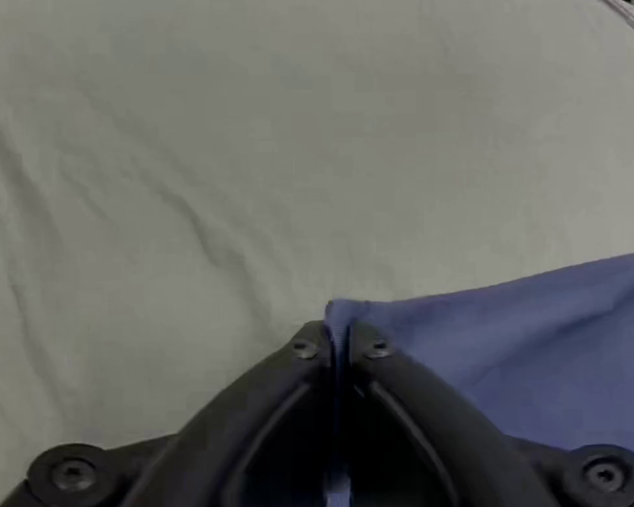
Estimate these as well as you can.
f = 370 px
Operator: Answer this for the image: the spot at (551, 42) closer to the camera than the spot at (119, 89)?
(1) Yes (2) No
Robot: (2) No
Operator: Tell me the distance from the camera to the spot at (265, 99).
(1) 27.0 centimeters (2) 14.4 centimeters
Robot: (1) 27.0 centimeters
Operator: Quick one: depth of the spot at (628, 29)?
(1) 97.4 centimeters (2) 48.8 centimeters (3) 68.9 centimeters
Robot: (2) 48.8 centimeters
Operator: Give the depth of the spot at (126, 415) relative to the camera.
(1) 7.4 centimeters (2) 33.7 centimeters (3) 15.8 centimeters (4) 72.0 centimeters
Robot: (3) 15.8 centimeters
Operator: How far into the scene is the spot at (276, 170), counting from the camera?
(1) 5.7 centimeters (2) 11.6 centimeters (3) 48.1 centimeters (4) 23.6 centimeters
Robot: (4) 23.6 centimeters
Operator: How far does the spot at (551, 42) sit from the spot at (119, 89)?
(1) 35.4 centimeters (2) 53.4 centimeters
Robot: (2) 53.4 centimeters
